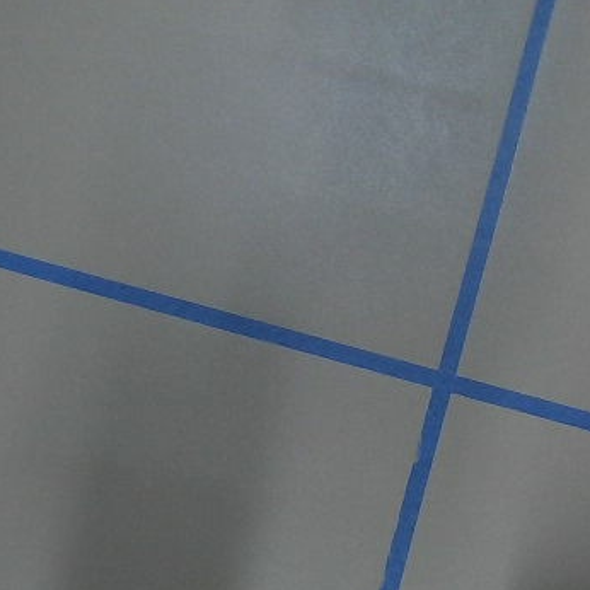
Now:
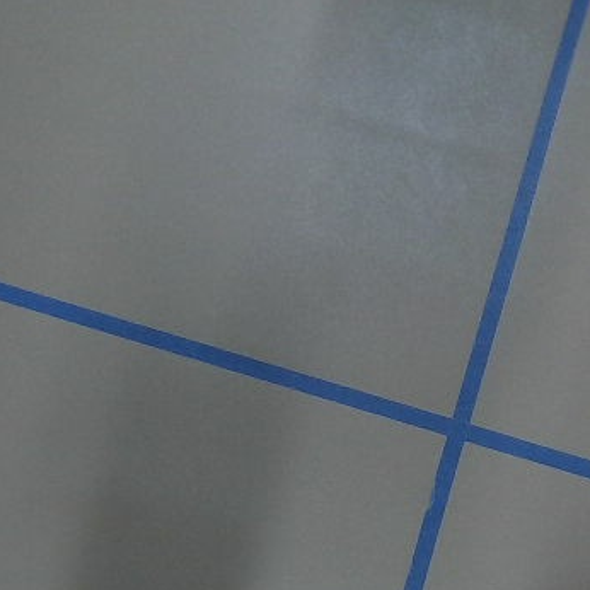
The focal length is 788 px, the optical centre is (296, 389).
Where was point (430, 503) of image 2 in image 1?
[417, 457]
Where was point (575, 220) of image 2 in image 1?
[561, 163]
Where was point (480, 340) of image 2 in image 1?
[465, 289]
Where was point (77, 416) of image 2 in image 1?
[53, 377]
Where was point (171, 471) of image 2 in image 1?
[151, 430]
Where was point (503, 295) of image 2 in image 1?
[489, 242]
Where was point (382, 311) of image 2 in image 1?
[364, 261]
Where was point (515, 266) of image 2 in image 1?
[501, 212]
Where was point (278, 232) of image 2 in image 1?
[255, 183]
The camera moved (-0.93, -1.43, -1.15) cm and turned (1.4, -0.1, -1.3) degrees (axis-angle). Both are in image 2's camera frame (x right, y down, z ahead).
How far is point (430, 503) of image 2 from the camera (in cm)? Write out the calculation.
Same point in image 1: (417, 457)
Lens distortion: small
With the camera's turn undone = (417, 457) rotated by (-1.4, 0.1, 1.3) degrees = (417, 479)
Shift in y = 479 - 503 = -24 px
Pixels from centre = 479 - 389 = 90 px
Depth = (focal length · move down - pixels from centre · move ahead) / shift = (788 · (-1.43) - 90 · (-1.15)) / (-24) = (-1126.84 - (-103.5)) / (-24) = -1023.34 / (-24) = 42.6 cm
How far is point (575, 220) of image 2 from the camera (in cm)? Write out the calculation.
Same point in image 1: (561, 163)
Lens distortion: small
With the camera's turn undone = (561, 163) rotated by (-1.4, 0.1, 1.3) degrees = (566, 190)
Shift in y = 190 - 220 = -30 px
Pixels from centre = 190 - 389 = -199 px
Depth = (focal length · move down - pixels from centre · move ahead) / shift = (788 · (-1.43) - (-199) · (-1.15)) / (-30) = (-1126.84 - 228.85) / (-30) = -1355.69 / (-30) = 45.2 cm
